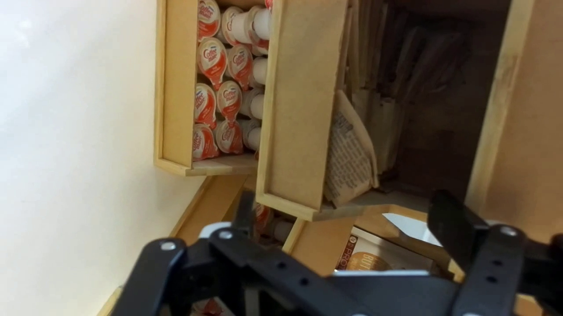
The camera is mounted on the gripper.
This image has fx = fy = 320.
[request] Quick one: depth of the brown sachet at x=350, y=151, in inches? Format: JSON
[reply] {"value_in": 8}
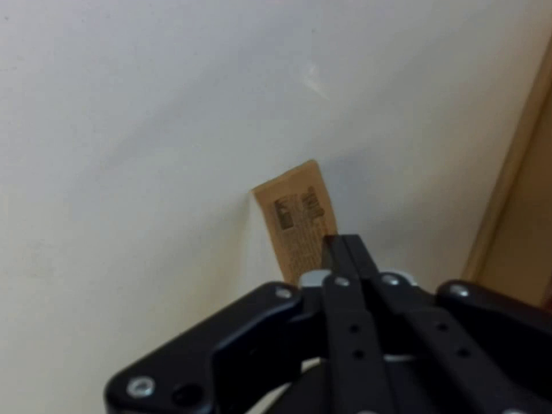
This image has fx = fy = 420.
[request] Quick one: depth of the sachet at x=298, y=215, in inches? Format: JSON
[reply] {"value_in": 7}
